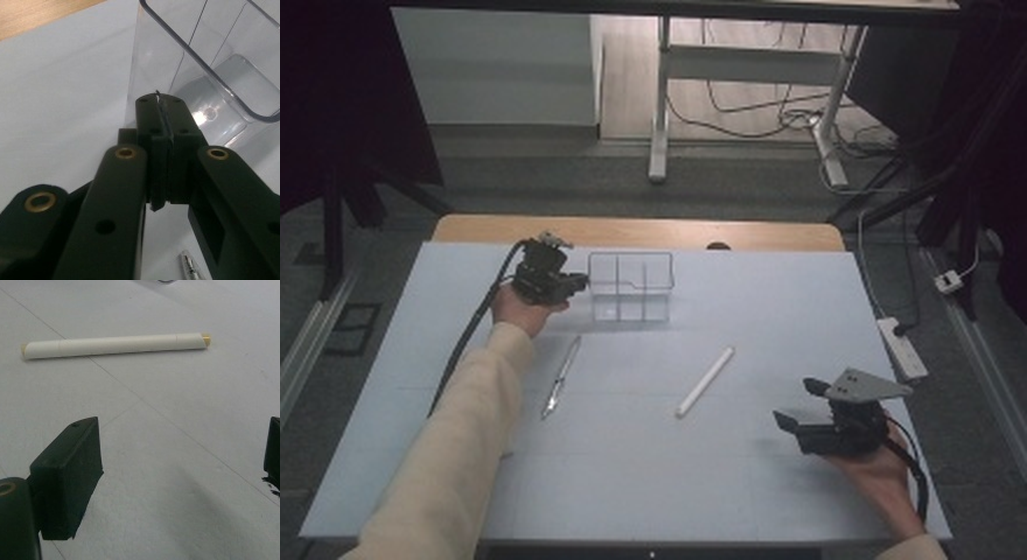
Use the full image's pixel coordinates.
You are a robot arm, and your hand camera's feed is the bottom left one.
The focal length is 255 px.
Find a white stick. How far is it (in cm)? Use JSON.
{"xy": [114, 345], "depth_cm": 20.0}
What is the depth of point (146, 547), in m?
0.12
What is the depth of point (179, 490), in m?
0.14
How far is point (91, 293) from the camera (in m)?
0.26
